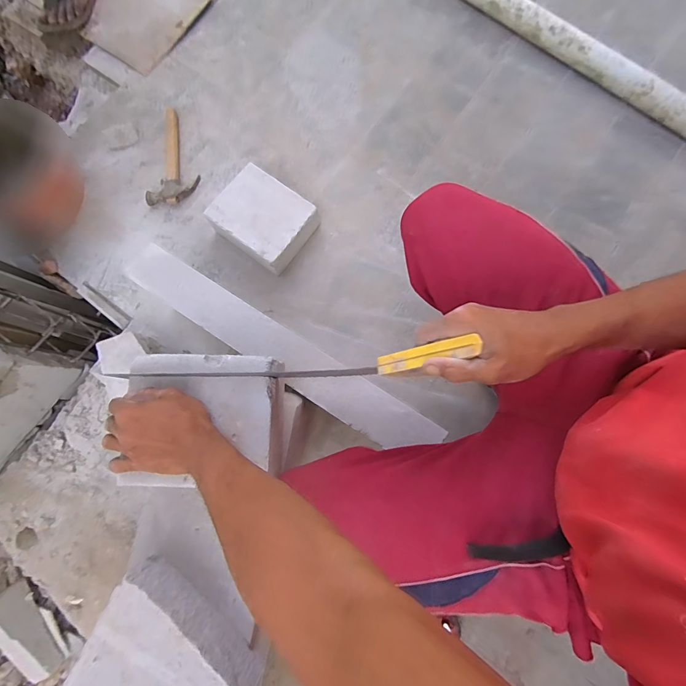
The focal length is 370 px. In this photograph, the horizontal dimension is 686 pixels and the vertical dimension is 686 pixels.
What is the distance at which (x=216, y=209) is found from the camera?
0.77m

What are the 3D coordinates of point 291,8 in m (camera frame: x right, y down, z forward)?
(-0.133, -0.867, 0.954)

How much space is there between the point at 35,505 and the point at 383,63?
1.28 metres

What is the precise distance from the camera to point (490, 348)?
1.137ft

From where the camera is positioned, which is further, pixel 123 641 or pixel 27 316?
pixel 27 316

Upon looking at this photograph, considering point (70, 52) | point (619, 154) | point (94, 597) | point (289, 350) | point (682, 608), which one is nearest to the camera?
point (682, 608)

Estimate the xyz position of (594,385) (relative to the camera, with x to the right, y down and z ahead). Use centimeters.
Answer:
(31.2, 5.2, 45.6)

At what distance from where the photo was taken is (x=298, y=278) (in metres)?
0.81

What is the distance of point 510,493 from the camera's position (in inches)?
16.71

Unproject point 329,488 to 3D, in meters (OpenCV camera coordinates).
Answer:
(-0.016, 0.173, 0.437)

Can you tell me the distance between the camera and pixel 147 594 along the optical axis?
1.430 ft

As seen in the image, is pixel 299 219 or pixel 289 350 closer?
pixel 289 350

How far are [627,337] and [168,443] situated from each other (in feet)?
1.57

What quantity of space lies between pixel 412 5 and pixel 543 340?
3.581 ft

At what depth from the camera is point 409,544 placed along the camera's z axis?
0.40 meters

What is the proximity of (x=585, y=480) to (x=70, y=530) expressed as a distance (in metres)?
0.94

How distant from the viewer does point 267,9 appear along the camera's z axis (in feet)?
3.17

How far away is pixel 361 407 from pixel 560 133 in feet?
2.62

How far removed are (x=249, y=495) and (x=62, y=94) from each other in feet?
4.55

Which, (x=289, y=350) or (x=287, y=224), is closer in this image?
(x=289, y=350)

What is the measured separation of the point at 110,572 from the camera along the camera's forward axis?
750 millimetres

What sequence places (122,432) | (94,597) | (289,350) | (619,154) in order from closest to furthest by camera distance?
(122,432) → (289,350) → (94,597) → (619,154)

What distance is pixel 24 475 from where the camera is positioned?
0.80 m
